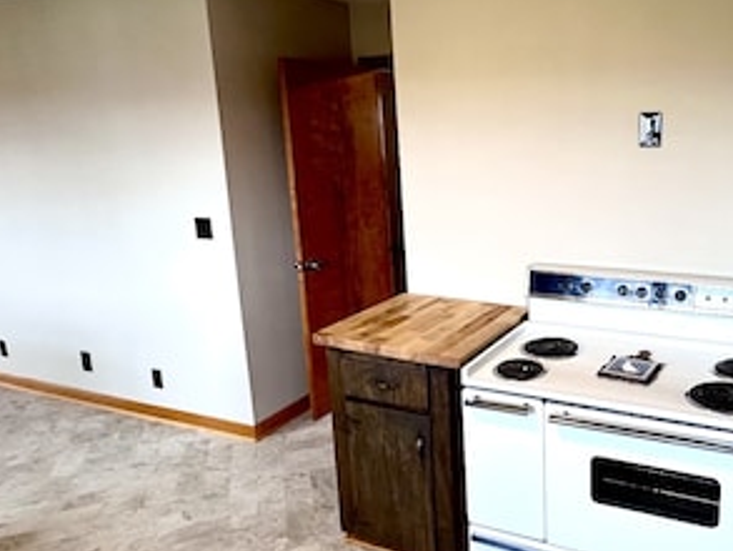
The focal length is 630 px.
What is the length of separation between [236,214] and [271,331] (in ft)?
2.28

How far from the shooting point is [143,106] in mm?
3652

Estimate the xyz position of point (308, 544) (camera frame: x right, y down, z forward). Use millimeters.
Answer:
(-186, 1103, 2811)

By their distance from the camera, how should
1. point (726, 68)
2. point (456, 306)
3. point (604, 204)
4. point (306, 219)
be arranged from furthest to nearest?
point (306, 219) > point (456, 306) > point (604, 204) > point (726, 68)

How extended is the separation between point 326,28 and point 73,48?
51.5 inches

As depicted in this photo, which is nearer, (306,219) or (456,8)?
(456,8)

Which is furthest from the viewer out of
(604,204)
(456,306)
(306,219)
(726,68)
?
(306,219)

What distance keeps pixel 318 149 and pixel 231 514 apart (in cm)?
182

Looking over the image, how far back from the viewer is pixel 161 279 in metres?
3.90

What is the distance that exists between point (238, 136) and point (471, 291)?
4.94 feet

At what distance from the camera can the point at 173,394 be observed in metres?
4.07

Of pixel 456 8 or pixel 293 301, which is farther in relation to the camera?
pixel 293 301

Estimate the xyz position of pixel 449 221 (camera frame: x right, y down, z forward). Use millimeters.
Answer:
(391, -243, 2804)

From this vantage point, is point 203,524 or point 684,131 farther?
point 203,524

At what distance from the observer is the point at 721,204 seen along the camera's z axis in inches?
80.7

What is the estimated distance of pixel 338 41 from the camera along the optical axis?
4.13 metres

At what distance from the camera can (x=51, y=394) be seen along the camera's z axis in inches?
187

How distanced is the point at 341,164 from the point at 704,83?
2.03m

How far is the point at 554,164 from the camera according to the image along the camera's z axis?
243cm

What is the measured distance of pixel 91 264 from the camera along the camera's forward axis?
166 inches

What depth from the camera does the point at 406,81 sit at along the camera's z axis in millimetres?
2776

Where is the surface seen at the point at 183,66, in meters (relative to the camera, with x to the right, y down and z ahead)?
(-0.83, -1.04, 3.43)

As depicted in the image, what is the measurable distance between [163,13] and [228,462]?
2.26m
